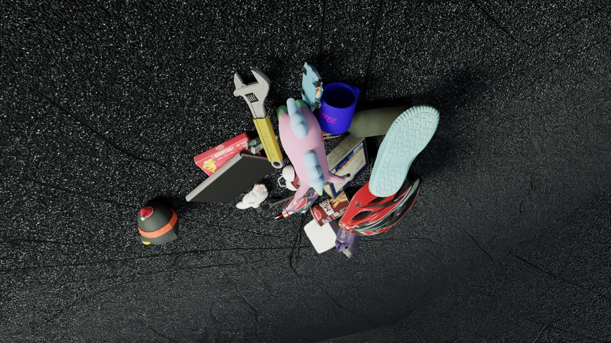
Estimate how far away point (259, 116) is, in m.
0.90
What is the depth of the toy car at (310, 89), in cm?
89.1
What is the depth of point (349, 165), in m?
1.13
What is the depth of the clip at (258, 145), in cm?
99.1
